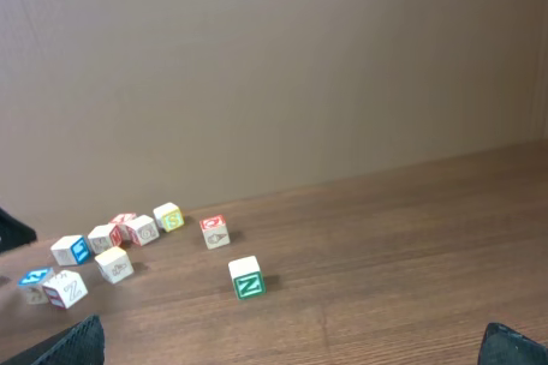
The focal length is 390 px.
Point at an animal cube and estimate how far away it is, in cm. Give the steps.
Location: (64, 288)
Opposite edges: (49, 299), (80, 279)
Apparent span = √((80 − 49)² + (299 − 279)²) = 37 px
True span ≈ 4.0 cm
Distance = focal length × true span / apparent span = 390 × 4.0 / 37 = 42.2 cm
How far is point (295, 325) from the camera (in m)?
0.360
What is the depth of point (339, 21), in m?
0.544
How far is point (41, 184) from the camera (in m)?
0.588
